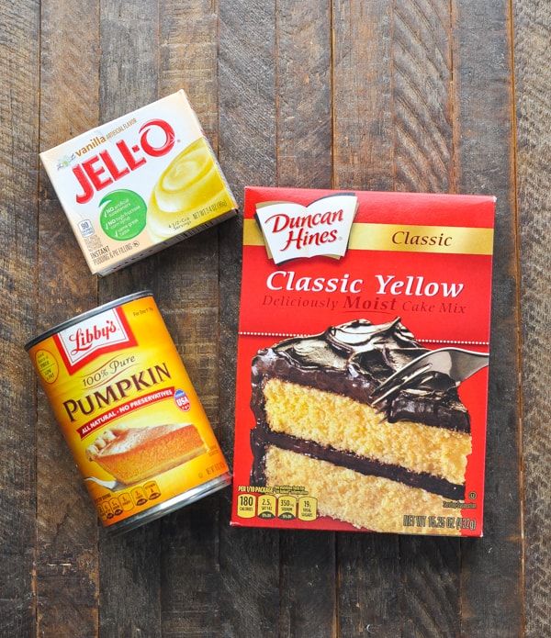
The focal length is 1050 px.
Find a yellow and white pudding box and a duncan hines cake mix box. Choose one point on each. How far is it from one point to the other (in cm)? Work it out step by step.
Yellow and white pudding box: at (140, 184), depth: about 58.0 cm
Duncan hines cake mix box: at (364, 361), depth: about 58.4 cm
Offset across the image: about 15.8 cm
Depth offset = 58.4 - 58.0 = 0.4 cm
Total distance = sqrt(offset across the image^2 + depth offset^2) = sqrt(15.8^2 + 0.4^2) = 15.8 cm
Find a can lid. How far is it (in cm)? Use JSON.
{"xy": [86, 316], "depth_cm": 55.5}
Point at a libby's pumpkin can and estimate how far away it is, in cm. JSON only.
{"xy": [129, 412], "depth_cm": 55.7}
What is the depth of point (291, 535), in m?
0.598
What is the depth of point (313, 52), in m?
0.605
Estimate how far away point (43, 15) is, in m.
0.608
